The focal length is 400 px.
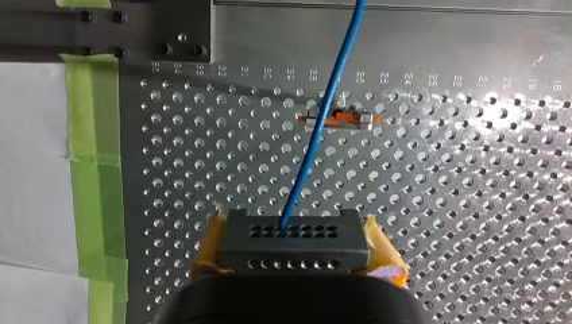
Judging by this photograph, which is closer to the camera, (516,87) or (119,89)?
(516,87)

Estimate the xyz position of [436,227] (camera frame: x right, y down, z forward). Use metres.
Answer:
(0.134, 0.049, 0.368)

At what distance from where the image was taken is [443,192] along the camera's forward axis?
0.360 m

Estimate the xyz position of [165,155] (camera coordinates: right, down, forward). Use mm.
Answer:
(-113, -16, 376)

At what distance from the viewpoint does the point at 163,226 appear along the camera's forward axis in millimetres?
390

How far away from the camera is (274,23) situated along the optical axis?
343mm

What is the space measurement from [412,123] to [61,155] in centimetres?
32.4

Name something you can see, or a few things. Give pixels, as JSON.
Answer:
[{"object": "connector", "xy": [293, 239]}]

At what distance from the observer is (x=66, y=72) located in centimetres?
36.9

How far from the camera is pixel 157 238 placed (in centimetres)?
39.4

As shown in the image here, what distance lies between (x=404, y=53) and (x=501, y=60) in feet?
0.256

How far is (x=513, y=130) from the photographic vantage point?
34.4cm

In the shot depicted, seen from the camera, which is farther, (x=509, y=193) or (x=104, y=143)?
(x=104, y=143)

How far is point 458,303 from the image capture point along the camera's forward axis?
1.250 ft

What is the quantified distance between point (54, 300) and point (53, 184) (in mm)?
125

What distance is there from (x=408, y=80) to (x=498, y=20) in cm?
8.2

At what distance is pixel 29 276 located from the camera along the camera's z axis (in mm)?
418

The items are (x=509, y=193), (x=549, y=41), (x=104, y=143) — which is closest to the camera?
(x=549, y=41)
